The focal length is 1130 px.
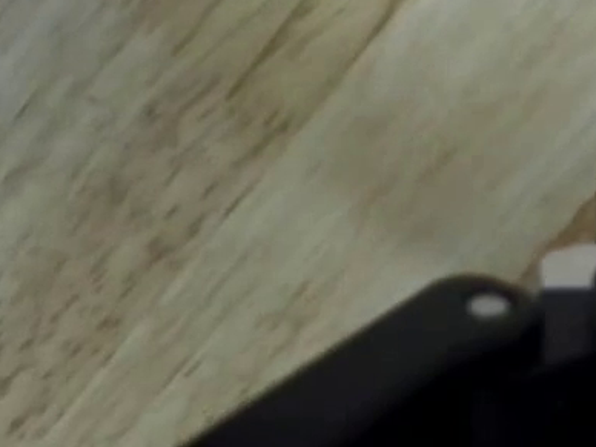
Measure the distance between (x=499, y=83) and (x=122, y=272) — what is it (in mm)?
82

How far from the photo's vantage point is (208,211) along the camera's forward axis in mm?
222

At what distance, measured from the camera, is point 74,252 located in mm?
229

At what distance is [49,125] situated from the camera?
0.22 meters

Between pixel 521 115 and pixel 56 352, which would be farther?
pixel 56 352

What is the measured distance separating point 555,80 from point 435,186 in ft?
0.10

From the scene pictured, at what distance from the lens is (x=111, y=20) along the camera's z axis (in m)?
0.21

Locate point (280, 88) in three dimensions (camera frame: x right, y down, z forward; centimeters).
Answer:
(-0.3, -2.5, 21.2)

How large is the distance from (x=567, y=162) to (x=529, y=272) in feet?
0.08

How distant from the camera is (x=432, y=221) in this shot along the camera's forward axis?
215 millimetres

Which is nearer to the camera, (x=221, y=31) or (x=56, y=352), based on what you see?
(x=221, y=31)

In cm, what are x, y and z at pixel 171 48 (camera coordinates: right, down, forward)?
(-2.3, -3.3, 21.3)

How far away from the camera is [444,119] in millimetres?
208

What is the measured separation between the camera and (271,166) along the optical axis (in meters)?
0.22

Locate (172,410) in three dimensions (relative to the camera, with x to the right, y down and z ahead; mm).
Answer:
(-24, 37, 237)

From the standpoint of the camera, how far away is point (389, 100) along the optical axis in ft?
0.69

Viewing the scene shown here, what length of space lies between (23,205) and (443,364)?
13.5cm

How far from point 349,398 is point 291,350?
0.396 ft

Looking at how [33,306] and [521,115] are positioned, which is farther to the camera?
[33,306]

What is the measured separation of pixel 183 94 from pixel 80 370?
61 millimetres

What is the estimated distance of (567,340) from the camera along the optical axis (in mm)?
124
